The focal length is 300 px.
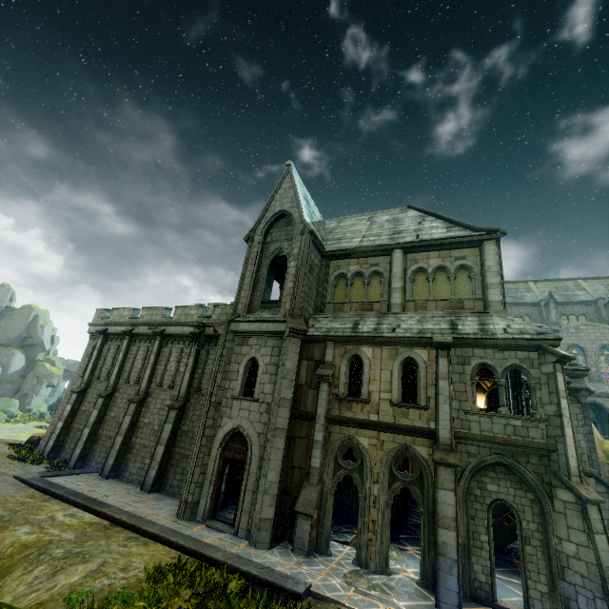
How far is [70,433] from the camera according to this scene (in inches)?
819

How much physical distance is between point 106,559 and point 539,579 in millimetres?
12727

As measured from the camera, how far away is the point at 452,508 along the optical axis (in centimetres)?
985

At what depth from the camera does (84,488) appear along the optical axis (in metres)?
14.9

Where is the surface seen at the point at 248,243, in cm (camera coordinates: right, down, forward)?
(-326, -359, 1781)

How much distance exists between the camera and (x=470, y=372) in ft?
38.5

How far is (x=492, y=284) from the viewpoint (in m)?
13.7

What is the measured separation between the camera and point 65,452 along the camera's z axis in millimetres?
20219

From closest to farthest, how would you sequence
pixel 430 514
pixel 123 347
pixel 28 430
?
pixel 430 514 < pixel 123 347 < pixel 28 430

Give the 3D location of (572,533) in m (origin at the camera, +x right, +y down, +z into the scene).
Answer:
(7.81, 6.67, 8.88)

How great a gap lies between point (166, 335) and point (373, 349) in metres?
14.5

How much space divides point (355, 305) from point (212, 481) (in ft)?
34.9

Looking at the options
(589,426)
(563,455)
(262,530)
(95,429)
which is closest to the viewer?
(563,455)

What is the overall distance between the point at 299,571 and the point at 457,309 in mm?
11911

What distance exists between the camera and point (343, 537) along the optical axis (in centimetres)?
1320

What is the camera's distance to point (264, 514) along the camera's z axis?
11633 millimetres

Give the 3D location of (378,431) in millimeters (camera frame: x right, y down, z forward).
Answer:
(2959, 5098, 12219)

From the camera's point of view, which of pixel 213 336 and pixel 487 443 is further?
pixel 213 336

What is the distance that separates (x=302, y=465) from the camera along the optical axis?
12.9 meters

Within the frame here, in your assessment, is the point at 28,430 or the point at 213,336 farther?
the point at 28,430

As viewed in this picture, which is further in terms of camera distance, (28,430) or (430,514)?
(28,430)

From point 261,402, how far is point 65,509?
29.4ft

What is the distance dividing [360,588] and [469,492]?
15.6 feet
